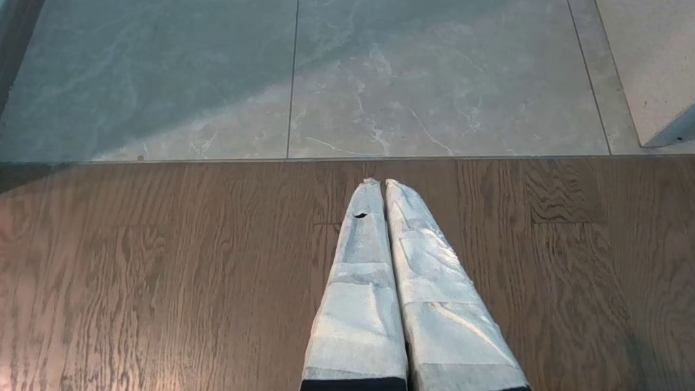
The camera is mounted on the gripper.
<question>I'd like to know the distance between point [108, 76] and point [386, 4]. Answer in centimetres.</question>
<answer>About 64 centimetres apart.</answer>
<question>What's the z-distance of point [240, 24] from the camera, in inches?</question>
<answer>Somewhere near 39 inches.</answer>
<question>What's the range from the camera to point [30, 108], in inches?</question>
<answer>It's roughly 35 inches from the lens.</answer>
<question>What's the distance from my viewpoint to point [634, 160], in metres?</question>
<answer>I'd estimate 0.81 metres.</answer>
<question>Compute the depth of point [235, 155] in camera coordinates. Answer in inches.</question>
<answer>33 inches from the camera.</answer>
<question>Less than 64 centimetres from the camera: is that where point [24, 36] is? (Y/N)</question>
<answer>N</answer>
